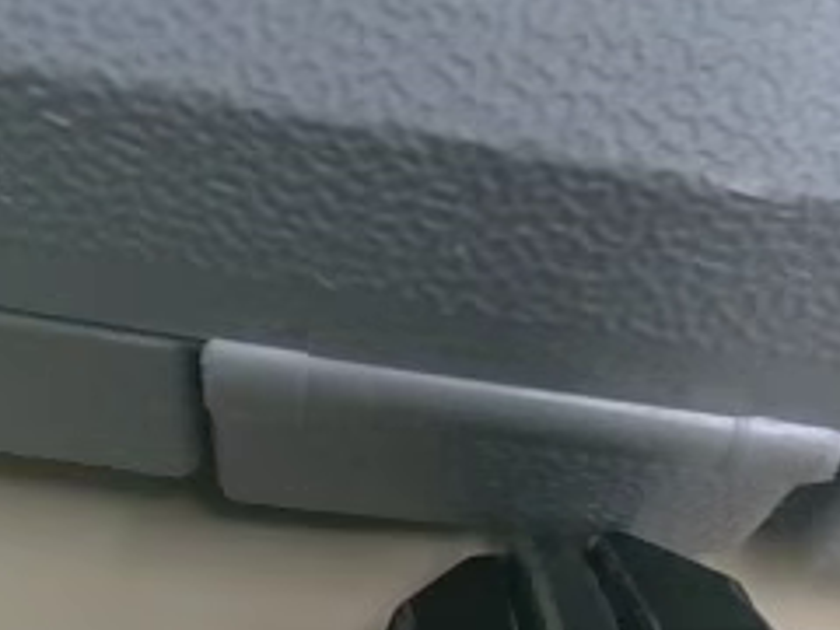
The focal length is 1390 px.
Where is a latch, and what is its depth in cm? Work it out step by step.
Pixel: (516, 435)
Edges: (209, 419), (777, 500)
Span in pixels = √((777 - 209)² + (500 - 419)²) = 574 px
Physical span ≈ 3.5 cm
Depth = focal length · physical span / span in pixels = 1390 · 3.5 / 574 = 8.5 cm
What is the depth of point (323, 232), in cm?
7.1
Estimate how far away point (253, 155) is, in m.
0.067
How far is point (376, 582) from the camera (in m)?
0.097
